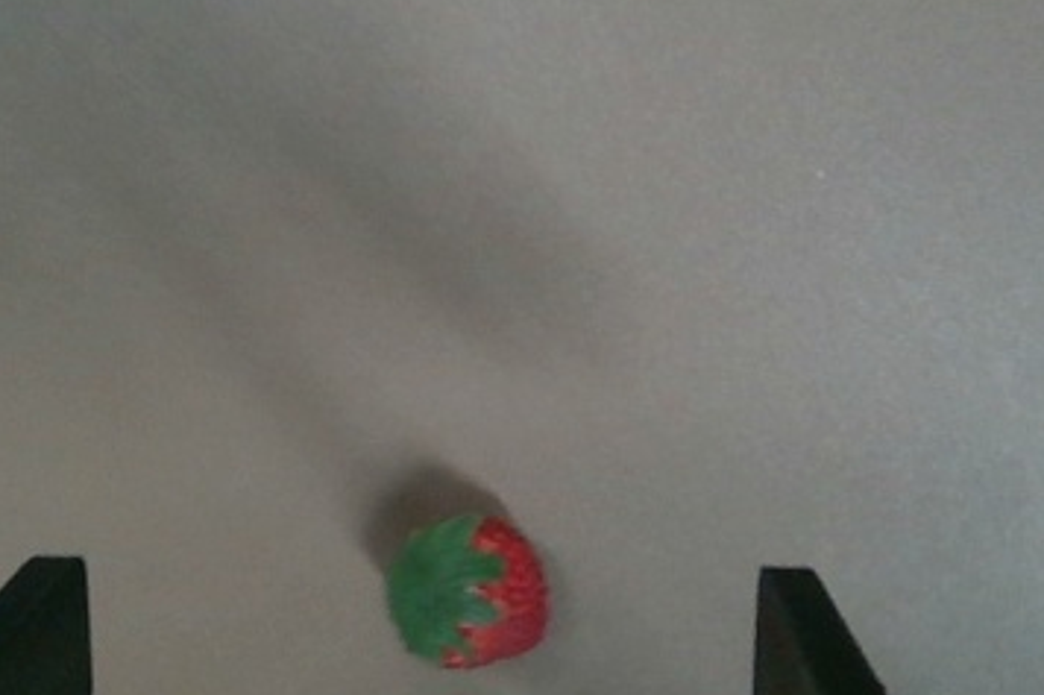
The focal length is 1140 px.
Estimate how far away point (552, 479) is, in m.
0.25
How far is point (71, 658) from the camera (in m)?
0.14
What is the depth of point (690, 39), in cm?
23.6
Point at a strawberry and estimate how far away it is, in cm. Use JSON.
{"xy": [464, 576], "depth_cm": 23.3}
